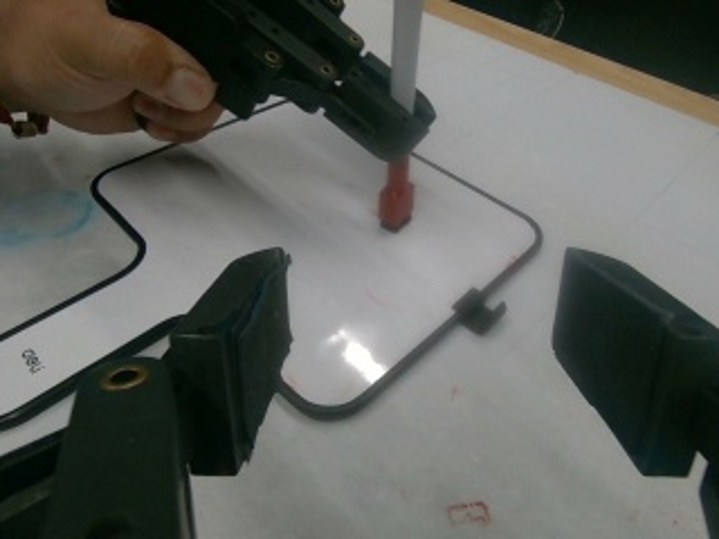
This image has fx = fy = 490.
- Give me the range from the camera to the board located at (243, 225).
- 25.1 centimeters.
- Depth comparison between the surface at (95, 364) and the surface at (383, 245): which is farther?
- The surface at (383, 245).
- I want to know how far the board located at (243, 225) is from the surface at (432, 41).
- 28.6 centimeters.
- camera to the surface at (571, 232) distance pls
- 26.0 centimeters.
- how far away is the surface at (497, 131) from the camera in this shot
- 33.1 centimeters.
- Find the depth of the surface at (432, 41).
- 43.4 centimeters.
